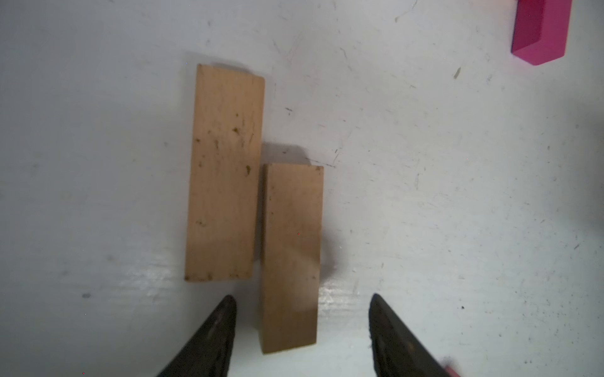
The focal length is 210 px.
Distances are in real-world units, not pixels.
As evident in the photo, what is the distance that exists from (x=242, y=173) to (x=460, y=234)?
5.59 inches

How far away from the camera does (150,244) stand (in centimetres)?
8.5

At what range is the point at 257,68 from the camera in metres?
0.095

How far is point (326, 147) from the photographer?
10.7 centimetres

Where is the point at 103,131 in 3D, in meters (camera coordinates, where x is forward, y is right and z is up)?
(0.079, -0.074, 0.018)

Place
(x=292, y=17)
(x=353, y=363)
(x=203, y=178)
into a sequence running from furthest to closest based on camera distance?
(x=353, y=363)
(x=292, y=17)
(x=203, y=178)

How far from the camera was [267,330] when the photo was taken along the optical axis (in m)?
0.090

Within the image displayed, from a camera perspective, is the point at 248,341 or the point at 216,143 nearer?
the point at 216,143

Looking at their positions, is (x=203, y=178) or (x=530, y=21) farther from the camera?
(x=530, y=21)

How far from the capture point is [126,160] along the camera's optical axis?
8.1cm

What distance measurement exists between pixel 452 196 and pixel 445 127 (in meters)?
0.041

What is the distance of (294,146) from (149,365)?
0.352 ft

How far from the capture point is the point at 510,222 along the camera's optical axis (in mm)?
152

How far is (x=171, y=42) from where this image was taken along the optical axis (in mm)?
84

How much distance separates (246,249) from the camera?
8.4cm

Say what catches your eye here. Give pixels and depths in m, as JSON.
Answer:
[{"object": "white table", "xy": [424, 195], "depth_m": 0.127}]

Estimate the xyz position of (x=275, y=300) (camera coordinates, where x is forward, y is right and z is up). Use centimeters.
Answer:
(9.0, -1.1, -4.6)

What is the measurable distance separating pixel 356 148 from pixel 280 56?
0.055 m
